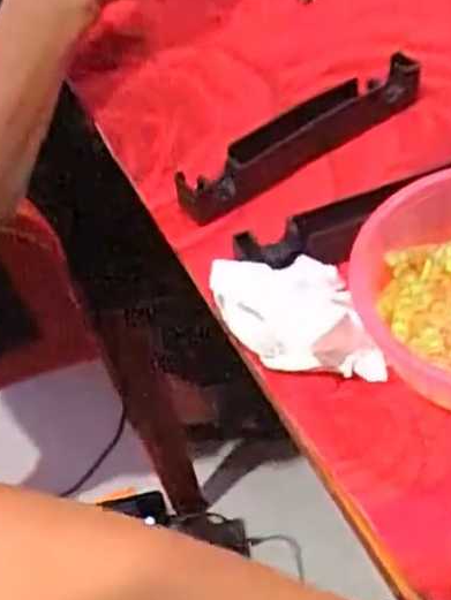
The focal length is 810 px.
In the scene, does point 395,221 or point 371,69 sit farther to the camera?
point 371,69

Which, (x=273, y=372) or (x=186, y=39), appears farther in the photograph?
(x=186, y=39)

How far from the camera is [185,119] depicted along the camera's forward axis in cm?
63.7

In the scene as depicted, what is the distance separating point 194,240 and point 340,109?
139mm

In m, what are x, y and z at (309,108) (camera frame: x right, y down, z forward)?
(0.059, -0.126, 0.581)

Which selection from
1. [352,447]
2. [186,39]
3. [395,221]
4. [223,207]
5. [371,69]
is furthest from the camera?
[186,39]

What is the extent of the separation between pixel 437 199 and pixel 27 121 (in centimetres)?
27.3

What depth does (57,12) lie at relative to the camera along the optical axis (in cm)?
67.2

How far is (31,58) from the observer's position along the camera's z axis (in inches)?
28.37

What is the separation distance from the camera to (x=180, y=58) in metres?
0.68

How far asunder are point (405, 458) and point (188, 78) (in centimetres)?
35.7

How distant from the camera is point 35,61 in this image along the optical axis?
72.3 centimetres

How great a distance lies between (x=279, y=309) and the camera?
16.91 inches

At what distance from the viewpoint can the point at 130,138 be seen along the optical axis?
636 millimetres

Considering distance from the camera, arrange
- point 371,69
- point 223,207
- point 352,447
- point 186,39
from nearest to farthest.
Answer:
point 352,447 → point 223,207 → point 371,69 → point 186,39

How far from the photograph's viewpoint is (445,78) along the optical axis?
59.5 centimetres

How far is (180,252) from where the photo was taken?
55.5 cm

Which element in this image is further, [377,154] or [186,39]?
[186,39]

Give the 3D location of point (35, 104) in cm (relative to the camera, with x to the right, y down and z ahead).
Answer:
(-12.0, -12.1, 57.4)

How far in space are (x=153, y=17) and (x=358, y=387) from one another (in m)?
0.39

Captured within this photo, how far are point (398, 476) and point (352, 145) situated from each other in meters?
0.26

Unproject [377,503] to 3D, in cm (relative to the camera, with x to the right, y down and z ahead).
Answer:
(7.7, 10.2, 39.4)

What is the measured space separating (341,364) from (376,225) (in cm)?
8.6
